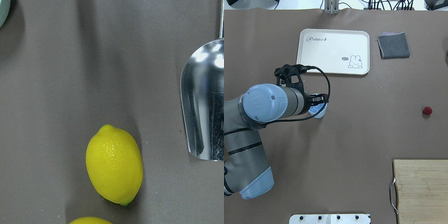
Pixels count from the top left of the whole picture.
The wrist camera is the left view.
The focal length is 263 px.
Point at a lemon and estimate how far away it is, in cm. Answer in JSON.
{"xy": [114, 164], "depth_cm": 28.6}
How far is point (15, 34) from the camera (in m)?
0.375
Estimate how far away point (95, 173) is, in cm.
29.2
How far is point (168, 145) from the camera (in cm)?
34.2
